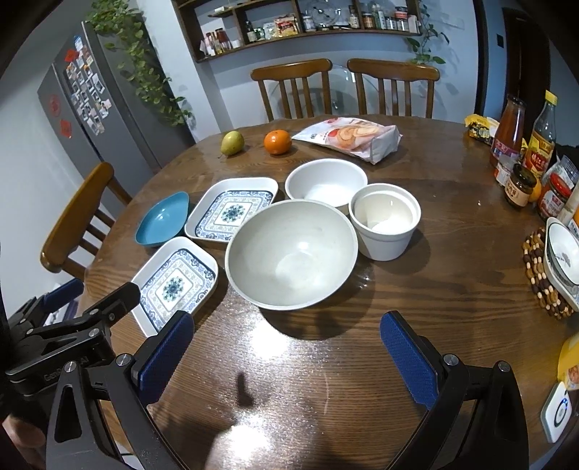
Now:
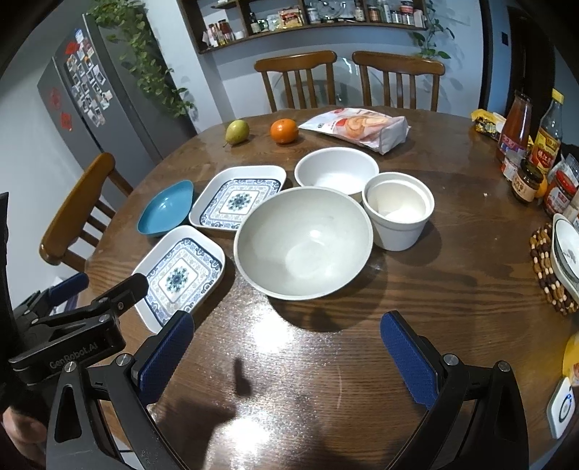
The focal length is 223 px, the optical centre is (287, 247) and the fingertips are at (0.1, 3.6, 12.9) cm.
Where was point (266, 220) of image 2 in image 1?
[256, 232]
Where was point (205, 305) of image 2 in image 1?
[200, 313]
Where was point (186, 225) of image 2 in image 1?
[182, 236]
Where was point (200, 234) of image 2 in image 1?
[195, 245]
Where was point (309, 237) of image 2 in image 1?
[298, 249]
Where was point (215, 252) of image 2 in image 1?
[209, 262]
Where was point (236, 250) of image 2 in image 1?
[227, 261]
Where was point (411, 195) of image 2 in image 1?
[399, 205]
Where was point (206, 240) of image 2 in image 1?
[200, 251]
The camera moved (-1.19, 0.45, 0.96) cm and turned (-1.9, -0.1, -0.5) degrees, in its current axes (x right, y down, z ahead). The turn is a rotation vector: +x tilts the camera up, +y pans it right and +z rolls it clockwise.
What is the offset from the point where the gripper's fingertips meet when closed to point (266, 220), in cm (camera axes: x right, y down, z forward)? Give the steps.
Same point in image 1: (256, 232)
Lens distortion: too large to triangulate
Depth: about 26.3 cm
Right of the camera = (x - centre x) * depth / focal length = (266 - 287) * 26.3 / 223 = -2.5 cm
Down from the camera = (y - centre y) * depth / focal length = (220 - 247) * 26.3 / 223 = -3.2 cm
Offset = (right, down, depth) - fingertips = (-2.5, -3.2, 26.3) - (0.1, 3.6, 12.9) = (-2.6, -6.8, 13.4) cm
Is that point where the fingertips would close? no
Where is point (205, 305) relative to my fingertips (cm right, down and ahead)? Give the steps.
Same point in image 1: (200, 313)
Lens distortion: small
Without the rotation = (200, 313) rotated by (1.9, 0.1, 0.5) degrees = (201, 304)
Shift in x = 201 - 205 = -4 px, too small to triangulate
Depth: about 26.0 cm
Right of the camera: about -10.3 cm
Down from the camera: about 7.3 cm
Offset = (right, down, depth) - fingertips = (-10.3, 7.3, 26.0) - (0.1, 3.6, 12.9) = (-10.4, 3.7, 13.1) cm
Is that point where the fingertips would close? no
